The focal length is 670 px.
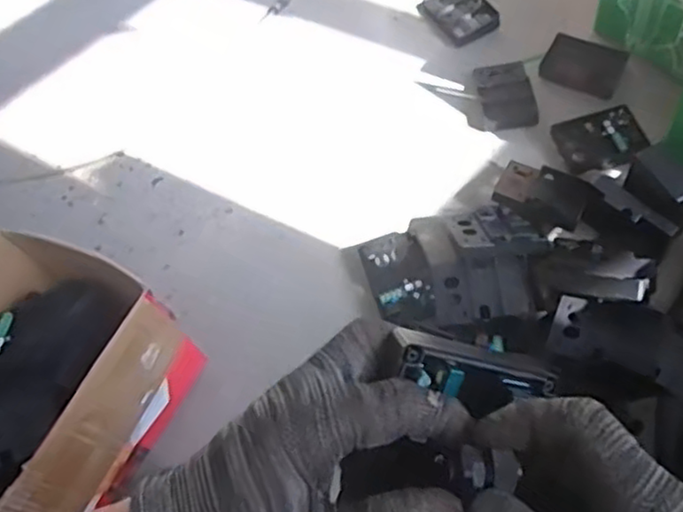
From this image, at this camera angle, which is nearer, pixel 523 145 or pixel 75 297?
pixel 75 297

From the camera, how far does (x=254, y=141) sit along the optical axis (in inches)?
50.45

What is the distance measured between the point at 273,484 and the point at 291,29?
105.2cm

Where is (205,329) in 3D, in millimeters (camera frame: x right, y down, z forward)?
(-190, 101, 994)

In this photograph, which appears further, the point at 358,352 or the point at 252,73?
the point at 252,73

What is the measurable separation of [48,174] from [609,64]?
91.0 centimetres

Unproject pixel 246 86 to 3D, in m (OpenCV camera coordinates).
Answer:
(-0.173, -0.317, 1.252)

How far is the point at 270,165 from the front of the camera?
1290 millimetres

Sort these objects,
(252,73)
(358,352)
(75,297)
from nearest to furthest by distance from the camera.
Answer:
(358,352) < (75,297) < (252,73)

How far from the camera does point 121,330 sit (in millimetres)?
747

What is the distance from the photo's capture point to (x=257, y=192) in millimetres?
1308

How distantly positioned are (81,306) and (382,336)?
0.643 metres

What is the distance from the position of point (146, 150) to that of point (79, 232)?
0.248m

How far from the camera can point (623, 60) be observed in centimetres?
102.9

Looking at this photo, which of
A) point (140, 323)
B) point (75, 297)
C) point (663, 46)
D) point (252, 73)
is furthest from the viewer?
point (252, 73)

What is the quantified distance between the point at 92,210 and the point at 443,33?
0.634 meters

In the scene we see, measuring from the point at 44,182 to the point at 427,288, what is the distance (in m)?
0.635

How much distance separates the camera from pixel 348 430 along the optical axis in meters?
0.280

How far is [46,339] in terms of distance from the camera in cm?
85.1

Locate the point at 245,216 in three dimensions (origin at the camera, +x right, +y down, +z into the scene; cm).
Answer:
(-14.0, -6.2, 102.8)

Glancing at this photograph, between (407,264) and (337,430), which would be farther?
(407,264)

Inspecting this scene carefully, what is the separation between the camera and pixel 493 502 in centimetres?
27.0

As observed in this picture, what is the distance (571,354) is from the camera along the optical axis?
77.5 centimetres
